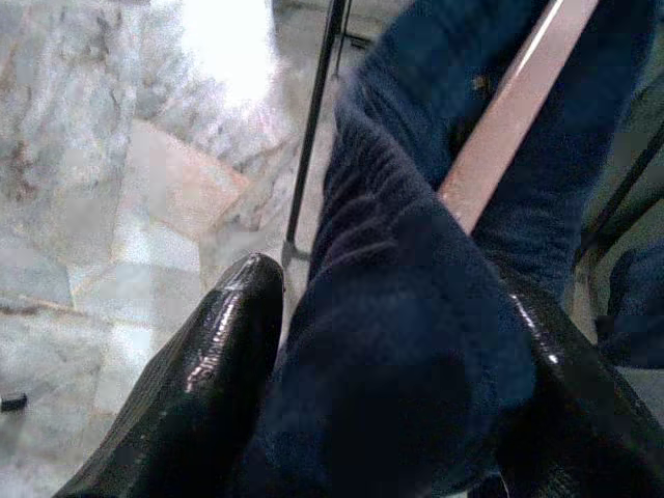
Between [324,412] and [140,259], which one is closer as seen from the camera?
[324,412]

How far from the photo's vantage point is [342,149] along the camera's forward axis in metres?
0.10

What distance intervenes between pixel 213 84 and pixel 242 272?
1152 millimetres

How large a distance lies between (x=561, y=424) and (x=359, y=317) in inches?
1.19

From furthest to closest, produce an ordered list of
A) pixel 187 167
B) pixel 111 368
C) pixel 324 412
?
pixel 187 167 > pixel 111 368 > pixel 324 412

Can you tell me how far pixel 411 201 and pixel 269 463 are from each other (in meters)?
0.05

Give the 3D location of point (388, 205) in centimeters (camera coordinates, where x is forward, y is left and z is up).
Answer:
(7.8, -1.0, 0.7)

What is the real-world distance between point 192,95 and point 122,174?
0.979 ft

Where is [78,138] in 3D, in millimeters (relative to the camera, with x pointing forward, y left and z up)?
(935, 577, 244)

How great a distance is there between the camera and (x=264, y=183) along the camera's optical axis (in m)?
0.97

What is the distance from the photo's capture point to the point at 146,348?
740 mm

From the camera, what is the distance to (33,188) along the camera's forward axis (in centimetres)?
85.3

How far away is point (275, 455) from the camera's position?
64mm

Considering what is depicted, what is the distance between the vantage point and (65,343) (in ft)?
2.37

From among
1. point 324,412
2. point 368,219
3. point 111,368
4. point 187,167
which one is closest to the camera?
point 324,412

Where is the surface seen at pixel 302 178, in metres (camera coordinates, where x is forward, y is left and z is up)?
(0.737, 0.055, 0.118)

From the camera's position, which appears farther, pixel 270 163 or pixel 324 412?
pixel 270 163

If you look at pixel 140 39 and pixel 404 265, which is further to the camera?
pixel 140 39

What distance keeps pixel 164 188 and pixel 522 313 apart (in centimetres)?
94.8

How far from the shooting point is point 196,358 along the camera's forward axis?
6.2cm

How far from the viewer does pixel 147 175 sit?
919 millimetres

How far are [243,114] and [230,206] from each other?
295 millimetres

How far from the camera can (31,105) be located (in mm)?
953
